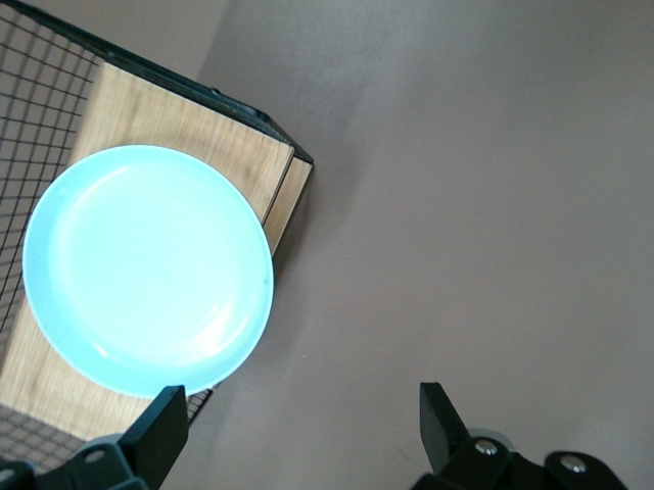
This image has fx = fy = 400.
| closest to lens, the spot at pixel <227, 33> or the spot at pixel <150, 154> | spot at pixel <150, 154> |
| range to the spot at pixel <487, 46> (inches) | 16.3 |
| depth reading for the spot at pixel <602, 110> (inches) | 16.4 |
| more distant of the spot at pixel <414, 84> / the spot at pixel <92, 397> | spot at pixel <414, 84> |
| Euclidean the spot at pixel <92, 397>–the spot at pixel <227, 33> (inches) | 14.8 |
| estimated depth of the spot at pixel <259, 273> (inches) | 11.1 |
